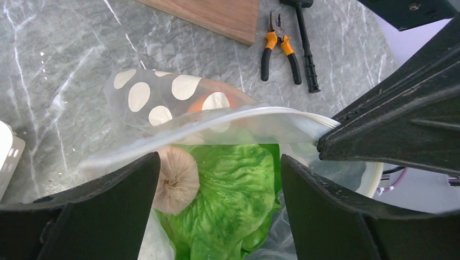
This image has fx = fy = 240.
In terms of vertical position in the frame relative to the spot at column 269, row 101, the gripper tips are further down.
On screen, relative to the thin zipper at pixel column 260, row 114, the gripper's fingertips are lower.
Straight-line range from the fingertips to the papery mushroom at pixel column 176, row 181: 2 inches.
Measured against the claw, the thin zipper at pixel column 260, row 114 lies right.
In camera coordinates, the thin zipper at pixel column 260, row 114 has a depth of 4 inches.
